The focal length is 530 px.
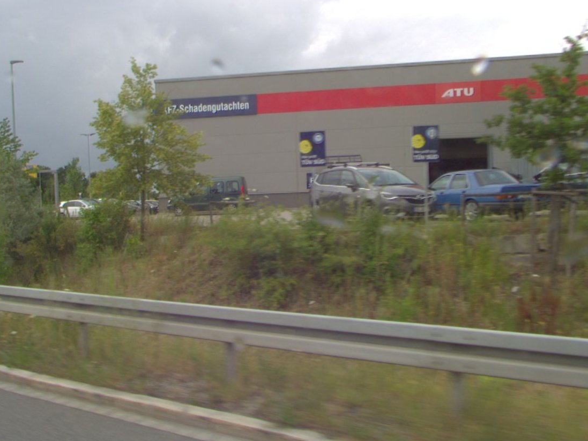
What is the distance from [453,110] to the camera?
27179 millimetres

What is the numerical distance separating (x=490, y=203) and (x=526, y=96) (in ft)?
10.8

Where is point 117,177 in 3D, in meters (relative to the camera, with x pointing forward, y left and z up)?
(13.27, 4.55, 1.07)

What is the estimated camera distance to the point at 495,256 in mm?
11094

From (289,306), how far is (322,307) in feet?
2.13

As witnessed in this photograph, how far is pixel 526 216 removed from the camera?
12.1 metres

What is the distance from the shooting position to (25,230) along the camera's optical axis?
59.0 ft

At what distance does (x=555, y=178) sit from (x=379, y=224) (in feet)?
11.6

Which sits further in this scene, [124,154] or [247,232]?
[124,154]

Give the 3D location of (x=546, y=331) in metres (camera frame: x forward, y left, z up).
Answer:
(9.67, -4.49, -1.91)

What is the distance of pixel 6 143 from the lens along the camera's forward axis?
22.4m

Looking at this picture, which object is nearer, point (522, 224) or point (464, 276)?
point (464, 276)

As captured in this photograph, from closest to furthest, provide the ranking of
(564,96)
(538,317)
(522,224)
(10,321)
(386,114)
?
(10,321) < (538,317) < (564,96) < (522,224) < (386,114)

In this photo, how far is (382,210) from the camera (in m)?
12.8

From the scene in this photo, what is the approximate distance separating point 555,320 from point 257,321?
5.29 meters

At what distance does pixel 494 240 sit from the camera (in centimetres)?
1173

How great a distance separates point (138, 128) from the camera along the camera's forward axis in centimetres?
1303

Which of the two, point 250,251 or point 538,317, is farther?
point 250,251

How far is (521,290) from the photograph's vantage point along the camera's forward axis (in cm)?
1042

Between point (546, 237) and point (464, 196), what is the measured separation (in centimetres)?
189

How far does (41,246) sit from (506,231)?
1409cm

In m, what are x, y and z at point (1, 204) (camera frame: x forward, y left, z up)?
(17.03, 9.79, 0.49)

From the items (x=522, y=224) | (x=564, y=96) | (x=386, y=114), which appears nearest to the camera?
(x=564, y=96)
